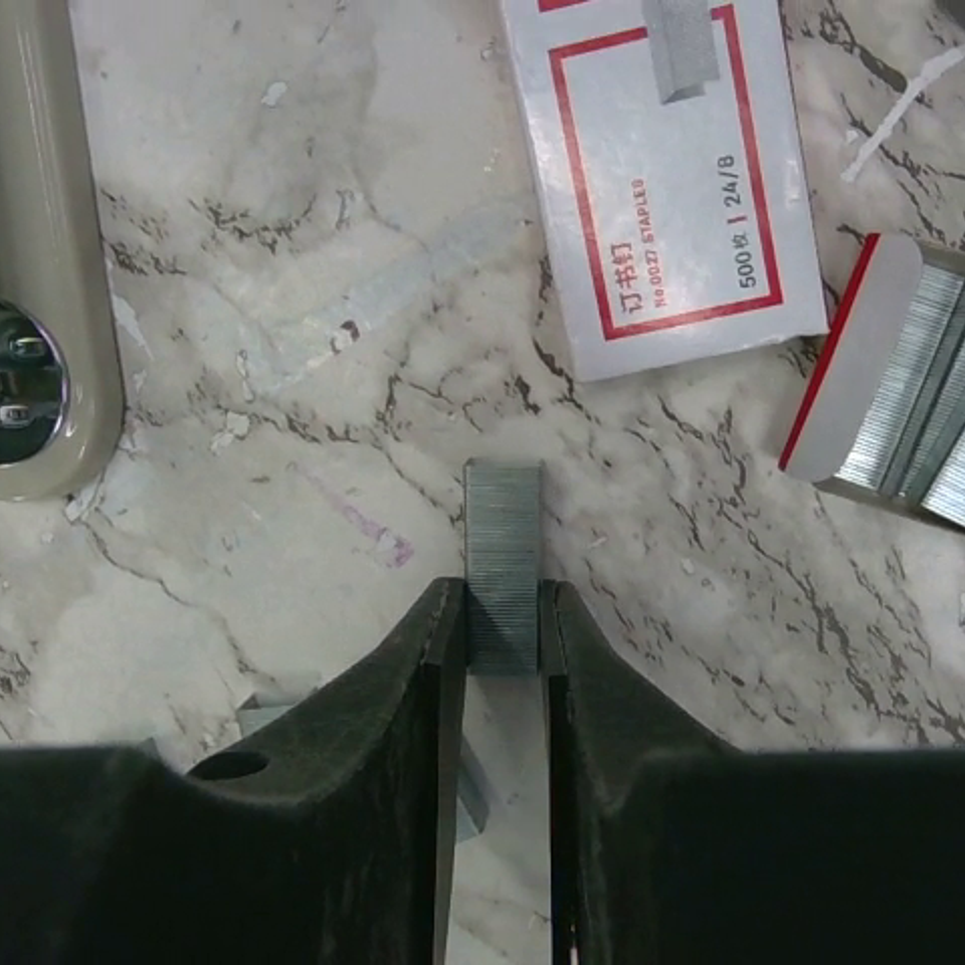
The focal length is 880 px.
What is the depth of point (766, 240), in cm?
12.7
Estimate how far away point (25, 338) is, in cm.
14.3
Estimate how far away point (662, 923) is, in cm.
3.3
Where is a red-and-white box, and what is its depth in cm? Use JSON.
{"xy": [674, 181], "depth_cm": 12.7}
